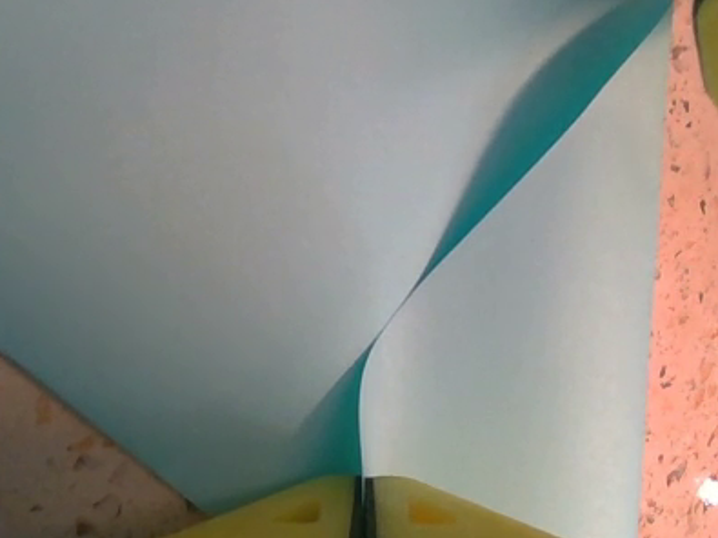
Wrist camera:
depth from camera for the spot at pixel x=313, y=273 8.7 cm
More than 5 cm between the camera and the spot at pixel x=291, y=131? yes
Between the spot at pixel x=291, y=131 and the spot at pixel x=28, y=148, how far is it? 2.9 cm
